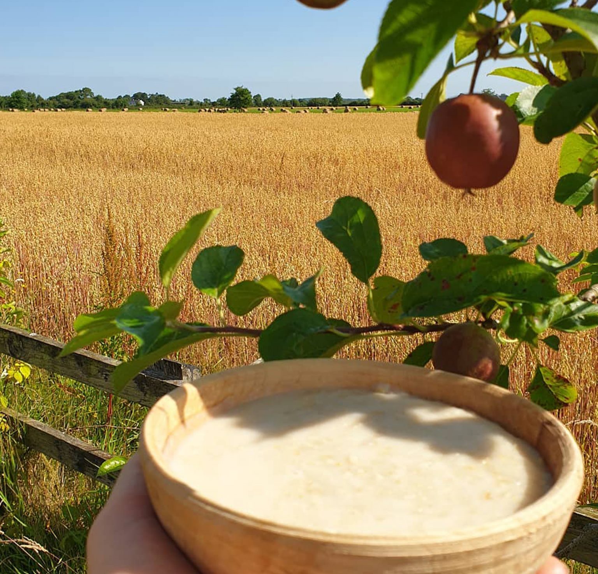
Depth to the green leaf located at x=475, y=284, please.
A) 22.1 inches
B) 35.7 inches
A)
